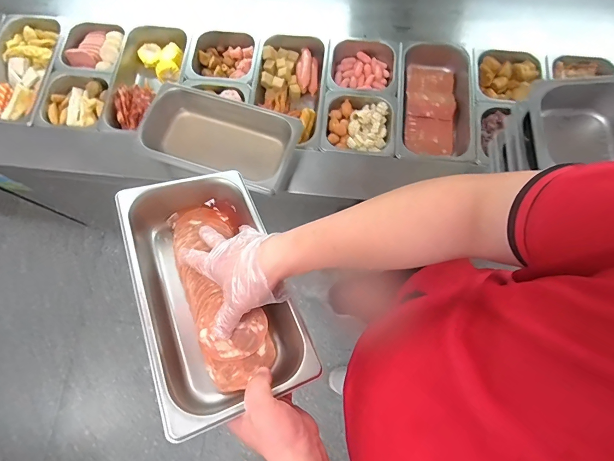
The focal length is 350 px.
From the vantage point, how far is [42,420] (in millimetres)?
1377

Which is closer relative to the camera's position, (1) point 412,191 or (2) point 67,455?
(1) point 412,191

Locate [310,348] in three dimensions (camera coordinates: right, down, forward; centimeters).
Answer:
(0.4, 14.1, 41.3)

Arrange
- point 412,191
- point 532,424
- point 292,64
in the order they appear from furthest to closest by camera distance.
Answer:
point 292,64 > point 412,191 > point 532,424

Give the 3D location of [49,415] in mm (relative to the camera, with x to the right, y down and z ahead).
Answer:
(-1030, 739, 1385)

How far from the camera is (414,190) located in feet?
1.179

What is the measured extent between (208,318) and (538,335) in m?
0.348

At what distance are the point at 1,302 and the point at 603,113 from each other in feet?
7.111

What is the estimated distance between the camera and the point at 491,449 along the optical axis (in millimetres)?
218

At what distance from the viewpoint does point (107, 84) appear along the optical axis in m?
0.886

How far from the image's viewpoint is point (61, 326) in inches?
58.38

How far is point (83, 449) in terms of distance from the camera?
1329mm

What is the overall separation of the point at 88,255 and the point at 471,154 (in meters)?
1.568

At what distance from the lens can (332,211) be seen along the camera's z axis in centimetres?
81.8

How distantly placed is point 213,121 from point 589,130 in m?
0.718

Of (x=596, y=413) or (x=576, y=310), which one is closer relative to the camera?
(x=596, y=413)

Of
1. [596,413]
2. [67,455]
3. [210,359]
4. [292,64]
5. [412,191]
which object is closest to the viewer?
[596,413]

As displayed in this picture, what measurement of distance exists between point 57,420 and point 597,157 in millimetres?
1895

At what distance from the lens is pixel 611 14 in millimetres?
1011

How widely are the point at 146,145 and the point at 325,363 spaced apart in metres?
1.040

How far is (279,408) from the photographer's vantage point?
35.4 centimetres

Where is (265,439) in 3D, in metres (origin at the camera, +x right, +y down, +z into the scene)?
(-0.042, 0.210, 0.348)

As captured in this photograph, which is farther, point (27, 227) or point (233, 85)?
point (27, 227)
